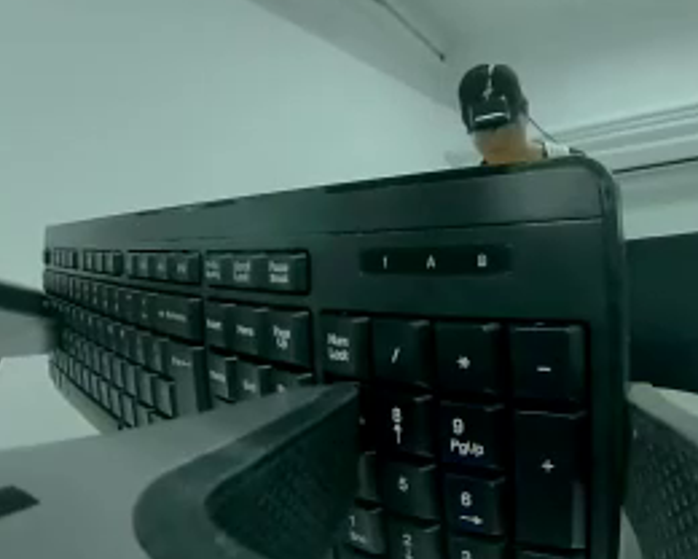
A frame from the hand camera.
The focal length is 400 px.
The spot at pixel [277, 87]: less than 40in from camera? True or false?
false
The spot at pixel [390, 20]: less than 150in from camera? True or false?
true
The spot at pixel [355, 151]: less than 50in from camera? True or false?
false
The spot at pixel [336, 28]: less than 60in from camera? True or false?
false
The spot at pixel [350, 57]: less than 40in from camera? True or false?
false
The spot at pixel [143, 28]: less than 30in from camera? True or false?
false
